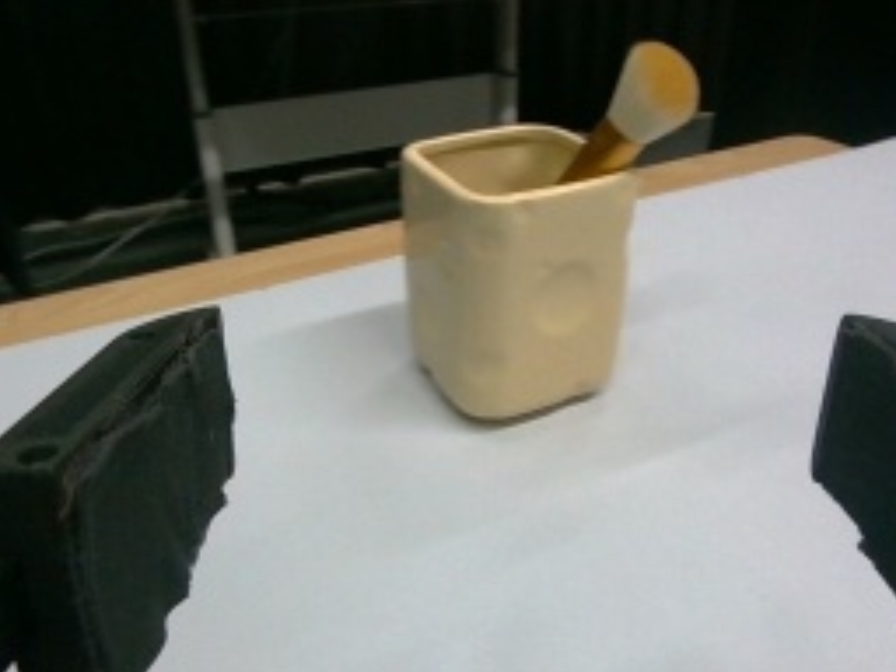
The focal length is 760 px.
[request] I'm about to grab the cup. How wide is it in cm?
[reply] Maybe 9.6 centimeters.
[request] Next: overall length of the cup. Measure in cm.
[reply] Around 13.6 centimeters long.
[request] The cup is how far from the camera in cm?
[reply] Its depth is about 29.1 centimeters.
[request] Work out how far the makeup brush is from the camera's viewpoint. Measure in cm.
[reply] 28.6 centimeters from the camera.
